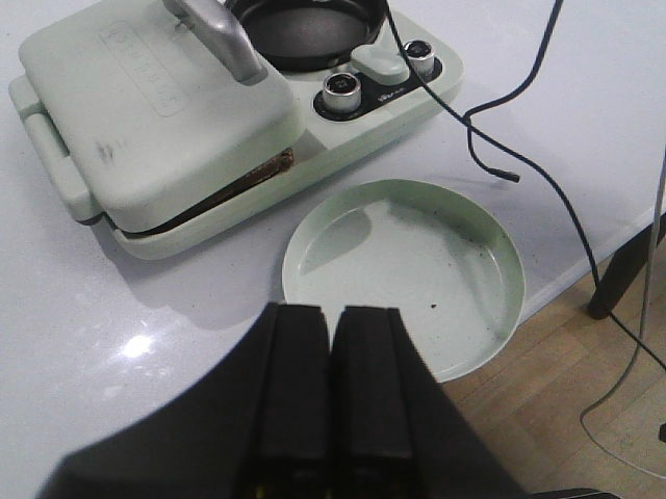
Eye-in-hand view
Input: From this vantage point, how far off is the point at 572,171? Measure in metres. Roughly is fine. Leave out the unit.
Output: 0.48
Input: Measured from the camera, is the point at 300,404 farther than the point at 194,172? Yes or no?
Output: no
Input: Find the depth of the point at 596,421. Measure in metres. Roughly is fine. Leave out the unit.
Output: 1.11
Input: Please tell me whether the point at 615,432 or the point at 317,183 is farther from the camera.
Output: point at 615,432
Input: How far is the point at 283,129 from me, looking through this camera? Measure in metres. Roughly is fine. Leave out the unit.
Output: 0.38
